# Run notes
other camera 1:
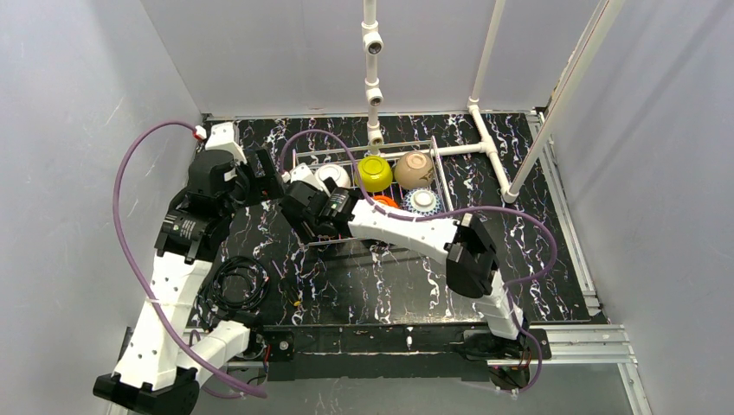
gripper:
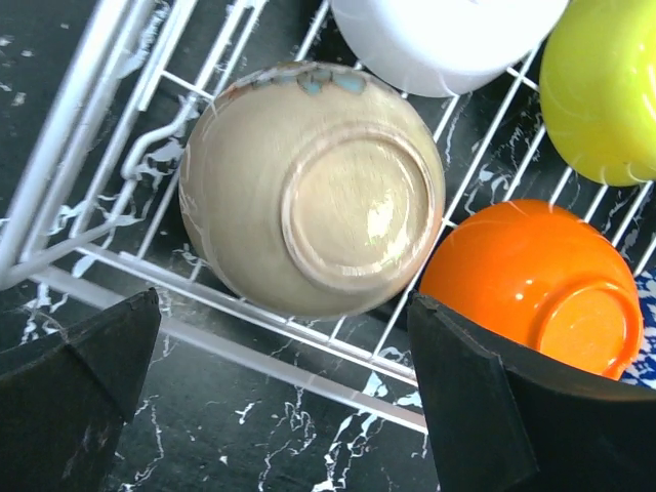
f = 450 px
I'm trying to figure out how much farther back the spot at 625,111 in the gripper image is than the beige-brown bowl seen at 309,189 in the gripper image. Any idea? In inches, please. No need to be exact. Something like 3 in.
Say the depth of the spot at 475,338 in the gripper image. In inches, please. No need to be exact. About 4 in from the camera.
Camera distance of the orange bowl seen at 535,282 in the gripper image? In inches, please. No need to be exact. 8 in, roughly.
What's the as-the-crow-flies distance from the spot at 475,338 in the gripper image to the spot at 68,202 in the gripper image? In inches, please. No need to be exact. Just about 9 in.
